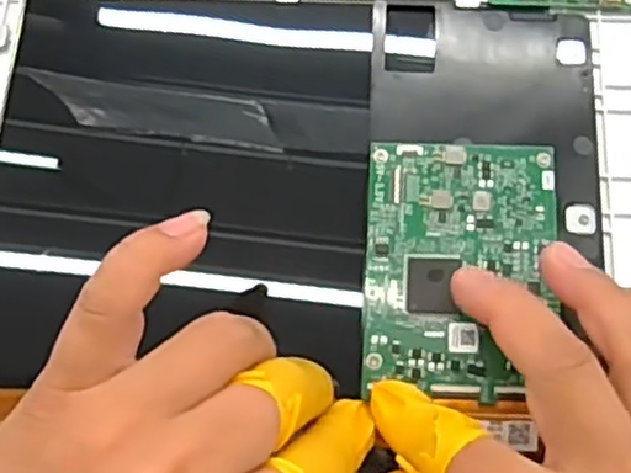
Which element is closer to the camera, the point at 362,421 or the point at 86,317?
the point at 86,317

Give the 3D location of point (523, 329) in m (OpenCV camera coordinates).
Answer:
(0.064, 0.028, 0.240)

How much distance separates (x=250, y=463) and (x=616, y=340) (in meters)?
0.112

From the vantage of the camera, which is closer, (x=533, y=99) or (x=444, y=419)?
(x=444, y=419)

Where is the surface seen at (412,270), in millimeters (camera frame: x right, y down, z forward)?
(36, 12, 287)

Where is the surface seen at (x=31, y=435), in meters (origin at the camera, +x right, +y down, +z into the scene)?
(-0.071, 0.050, 0.219)

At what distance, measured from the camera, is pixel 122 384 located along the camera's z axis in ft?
0.719

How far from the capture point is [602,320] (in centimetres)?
24.0

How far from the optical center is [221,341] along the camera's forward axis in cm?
22.8

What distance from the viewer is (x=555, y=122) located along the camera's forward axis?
0.975 feet

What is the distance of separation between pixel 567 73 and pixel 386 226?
3.82 inches

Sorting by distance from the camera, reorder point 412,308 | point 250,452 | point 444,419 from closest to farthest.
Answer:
point 250,452
point 444,419
point 412,308

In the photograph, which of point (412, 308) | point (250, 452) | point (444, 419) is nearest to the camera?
point (250, 452)

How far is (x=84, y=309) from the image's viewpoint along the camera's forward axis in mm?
220

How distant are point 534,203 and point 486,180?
0.78 inches

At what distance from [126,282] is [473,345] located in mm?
125

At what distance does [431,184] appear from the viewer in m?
0.294

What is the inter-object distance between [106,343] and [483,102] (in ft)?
0.541

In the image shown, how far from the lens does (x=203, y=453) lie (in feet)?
0.694

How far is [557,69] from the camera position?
1.001ft

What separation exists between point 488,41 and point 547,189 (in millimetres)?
67

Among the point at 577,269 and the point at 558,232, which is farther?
the point at 558,232

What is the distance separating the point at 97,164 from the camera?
1.946 m
